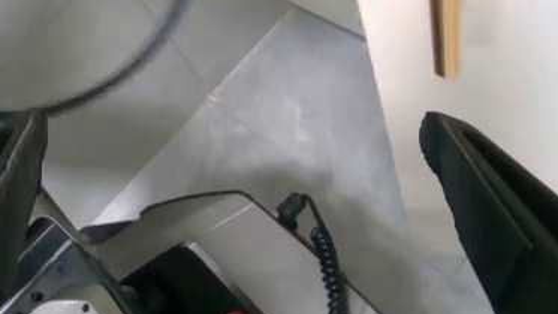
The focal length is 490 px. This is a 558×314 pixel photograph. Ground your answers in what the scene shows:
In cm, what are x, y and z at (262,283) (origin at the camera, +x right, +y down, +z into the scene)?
(-2.6, 19.2, 76.1)

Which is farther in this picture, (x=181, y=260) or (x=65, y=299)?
(x=181, y=260)

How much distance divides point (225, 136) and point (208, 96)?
99 millimetres

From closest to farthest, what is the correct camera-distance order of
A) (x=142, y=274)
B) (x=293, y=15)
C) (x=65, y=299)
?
(x=65, y=299), (x=142, y=274), (x=293, y=15)

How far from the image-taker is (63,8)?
685 millimetres

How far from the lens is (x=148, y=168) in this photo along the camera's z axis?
3.299 ft

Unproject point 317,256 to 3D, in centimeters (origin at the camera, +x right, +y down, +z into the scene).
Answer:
(5.7, 15.1, 77.9)

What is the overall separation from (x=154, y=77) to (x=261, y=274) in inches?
15.73

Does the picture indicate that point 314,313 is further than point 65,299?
Yes

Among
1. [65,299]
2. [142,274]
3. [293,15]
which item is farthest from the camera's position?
[293,15]

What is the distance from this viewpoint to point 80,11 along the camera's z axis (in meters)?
0.707

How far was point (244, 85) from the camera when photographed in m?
0.987

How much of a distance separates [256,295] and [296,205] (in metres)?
0.152

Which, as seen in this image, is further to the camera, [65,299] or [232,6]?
[232,6]

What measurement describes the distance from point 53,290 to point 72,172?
41.5 cm

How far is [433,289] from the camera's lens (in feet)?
2.466

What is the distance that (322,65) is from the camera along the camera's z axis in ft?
3.114

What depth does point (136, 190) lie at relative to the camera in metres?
1.000

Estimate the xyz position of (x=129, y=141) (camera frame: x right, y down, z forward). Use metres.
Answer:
(-0.293, -0.031, 0.939)

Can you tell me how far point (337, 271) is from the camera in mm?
766

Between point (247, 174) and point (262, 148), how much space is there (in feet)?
0.181

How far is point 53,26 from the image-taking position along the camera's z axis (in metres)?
0.694

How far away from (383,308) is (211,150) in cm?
41.9
